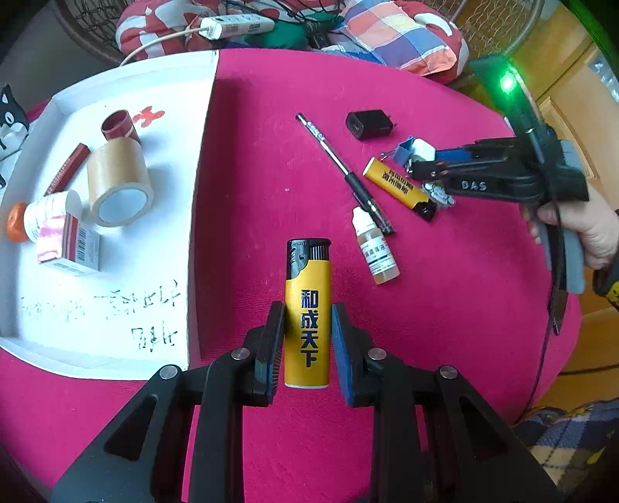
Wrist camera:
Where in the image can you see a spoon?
The camera can't see the spoon from here.
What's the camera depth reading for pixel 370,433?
15.0 cm from the camera.
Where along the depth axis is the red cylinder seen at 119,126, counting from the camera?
13.2 cm, roughly.
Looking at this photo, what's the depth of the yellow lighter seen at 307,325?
I'd estimate 11.2 cm.
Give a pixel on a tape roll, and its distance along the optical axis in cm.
117,181, 11.2 cm
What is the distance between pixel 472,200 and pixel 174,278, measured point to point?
Straight line: 32.4 cm.
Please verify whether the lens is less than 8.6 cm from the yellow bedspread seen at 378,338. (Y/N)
The camera can't see the yellow bedspread from here.
